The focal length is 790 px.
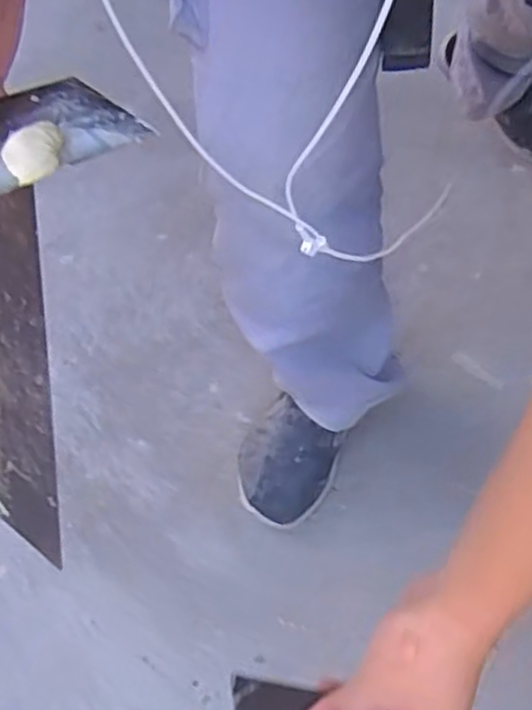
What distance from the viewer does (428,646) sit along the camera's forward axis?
44.4 cm

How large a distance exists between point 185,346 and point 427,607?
23.34 inches

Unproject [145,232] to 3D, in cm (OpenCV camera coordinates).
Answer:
(-16.9, -17.0, 107.8)

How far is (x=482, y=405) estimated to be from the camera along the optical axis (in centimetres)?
100.2

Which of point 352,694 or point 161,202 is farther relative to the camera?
point 161,202

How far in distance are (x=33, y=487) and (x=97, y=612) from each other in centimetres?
22.1

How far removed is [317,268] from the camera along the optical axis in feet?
1.974

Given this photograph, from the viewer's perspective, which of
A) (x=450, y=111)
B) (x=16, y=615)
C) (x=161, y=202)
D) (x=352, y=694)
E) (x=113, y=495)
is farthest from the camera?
(x=450, y=111)

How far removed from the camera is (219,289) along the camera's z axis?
1.031 meters

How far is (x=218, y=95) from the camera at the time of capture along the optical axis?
0.506 metres

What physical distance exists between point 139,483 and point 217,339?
22.2 cm

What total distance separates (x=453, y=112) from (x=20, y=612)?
3.180 feet

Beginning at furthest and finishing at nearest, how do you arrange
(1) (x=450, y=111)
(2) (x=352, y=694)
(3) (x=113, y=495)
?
1. (1) (x=450, y=111)
2. (3) (x=113, y=495)
3. (2) (x=352, y=694)

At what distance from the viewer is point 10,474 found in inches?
23.39

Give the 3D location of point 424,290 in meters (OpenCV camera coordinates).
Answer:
(0.233, -0.098, 1.202)

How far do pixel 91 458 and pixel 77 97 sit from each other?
20.08 inches

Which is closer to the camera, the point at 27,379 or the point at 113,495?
the point at 27,379

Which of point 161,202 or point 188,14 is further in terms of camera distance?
point 161,202

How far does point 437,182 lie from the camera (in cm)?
121.3

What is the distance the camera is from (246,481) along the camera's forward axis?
2.787ft

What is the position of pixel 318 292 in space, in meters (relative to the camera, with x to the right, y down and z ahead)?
(0.041, -0.050, 0.633)

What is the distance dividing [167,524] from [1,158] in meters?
0.526

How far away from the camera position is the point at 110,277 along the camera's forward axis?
3.382 feet
